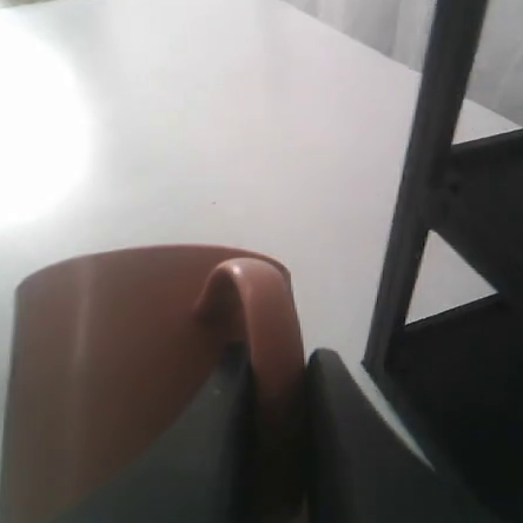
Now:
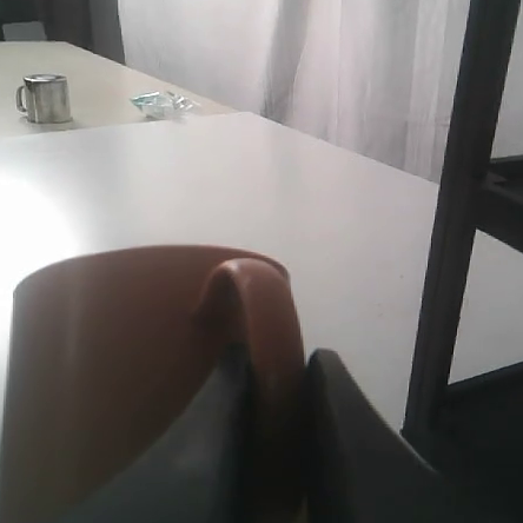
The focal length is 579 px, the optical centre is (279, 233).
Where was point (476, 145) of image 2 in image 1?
[437, 146]
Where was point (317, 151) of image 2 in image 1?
[304, 29]
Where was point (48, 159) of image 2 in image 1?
[22, 43]
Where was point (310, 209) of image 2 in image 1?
[294, 110]
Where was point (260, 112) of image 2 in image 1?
out of view
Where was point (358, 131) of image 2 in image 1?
[349, 2]
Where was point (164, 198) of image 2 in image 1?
[145, 96]
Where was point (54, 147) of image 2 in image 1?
[27, 26]
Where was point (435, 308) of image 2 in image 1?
[393, 278]
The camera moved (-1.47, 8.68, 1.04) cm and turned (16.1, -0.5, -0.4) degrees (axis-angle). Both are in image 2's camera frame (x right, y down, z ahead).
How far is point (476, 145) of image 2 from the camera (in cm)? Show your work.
In image 1: (437, 146)
Lens distortion: small
Without the rotation = (437, 146) rotated by (-16.1, 0.5, 0.4) degrees = (442, 311)
Disparity in y = 311 - 145 = 166 px
Pixels from centre = 311 - 233 = 78 px
Depth = (focal length × move down - pixels from centre × move ahead) / disparity = (579 × 8.68 - 78 × 1.04) / 166 = (5025.72 - 81.12) / 166 = 4944.6 / 166 = 29.8 cm
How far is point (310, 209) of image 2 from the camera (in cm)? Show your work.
In image 1: (294, 110)
Lens distortion: small
Without the rotation = (294, 110) rotated by (-16.1, 0.5, 0.4) degrees = (299, 275)
Disparity in y = 275 - 209 = 66 px
Pixels from centre = 275 - 233 = 42 px
Depth = (focal length × move down - pixels from centre × move ahead) / disparity = (579 × 8.68 - 42 × 1.04) / 66 = (5025.72 - 43.68) / 66 = 4982.04 / 66 = 75.5 cm
